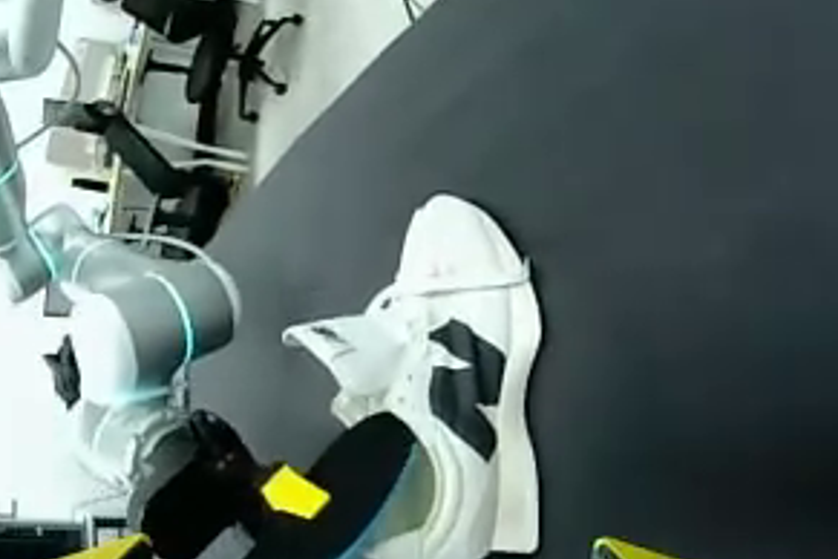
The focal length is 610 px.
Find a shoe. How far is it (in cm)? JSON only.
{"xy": [442, 350], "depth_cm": 41.4}
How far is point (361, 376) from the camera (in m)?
0.386
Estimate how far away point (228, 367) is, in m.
0.978
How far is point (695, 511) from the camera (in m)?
0.310
